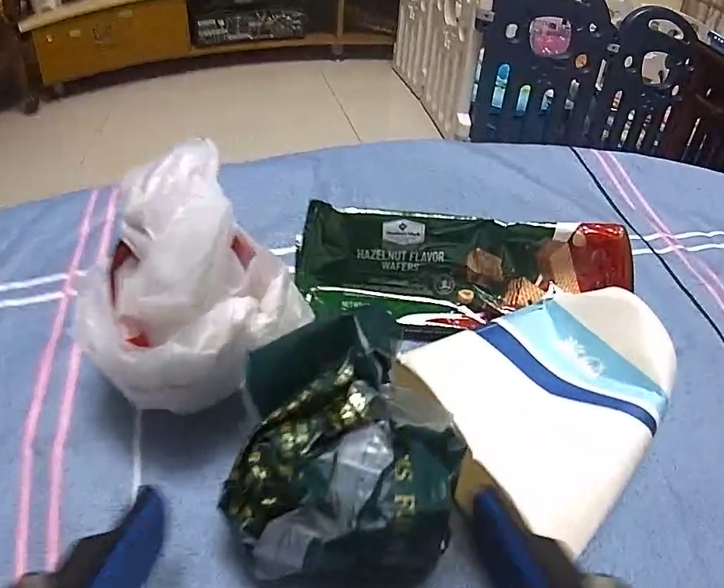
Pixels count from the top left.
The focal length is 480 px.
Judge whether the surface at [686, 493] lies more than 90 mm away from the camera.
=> yes
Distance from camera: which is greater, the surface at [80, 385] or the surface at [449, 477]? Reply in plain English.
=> Given the surface at [80, 385] and the surface at [449, 477], the farther one from the lens is the surface at [80, 385].
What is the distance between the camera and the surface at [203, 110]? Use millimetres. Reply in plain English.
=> From the lens, the surface at [203, 110] is about 1436 mm away.
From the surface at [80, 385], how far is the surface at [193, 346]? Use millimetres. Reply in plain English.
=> From the surface at [80, 385] to the surface at [193, 346] it is 79 mm.
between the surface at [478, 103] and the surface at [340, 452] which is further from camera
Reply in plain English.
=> Out of the surface at [478, 103] and the surface at [340, 452], the one further from the camera is the surface at [478, 103].
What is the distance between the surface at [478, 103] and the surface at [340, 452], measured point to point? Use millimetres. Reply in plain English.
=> The Euclidean distance from the surface at [478, 103] to the surface at [340, 452] measures 1252 mm.
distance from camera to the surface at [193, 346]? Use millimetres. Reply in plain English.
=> The distance from the camera to the surface at [193, 346] is 123 mm.
